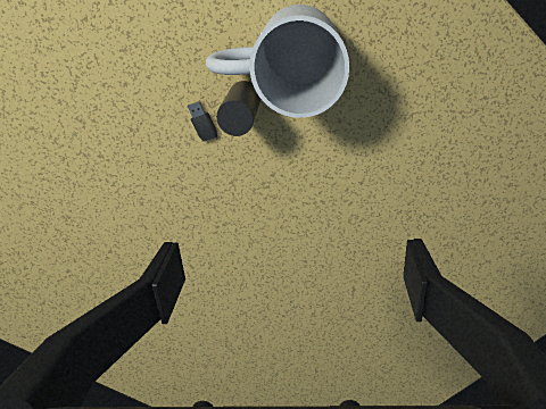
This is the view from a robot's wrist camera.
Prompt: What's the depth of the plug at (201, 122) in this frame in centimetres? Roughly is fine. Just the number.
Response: 39

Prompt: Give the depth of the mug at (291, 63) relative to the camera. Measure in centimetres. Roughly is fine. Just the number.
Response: 36

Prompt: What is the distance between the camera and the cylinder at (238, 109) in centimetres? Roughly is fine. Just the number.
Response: 32

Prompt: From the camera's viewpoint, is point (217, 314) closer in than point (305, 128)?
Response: no

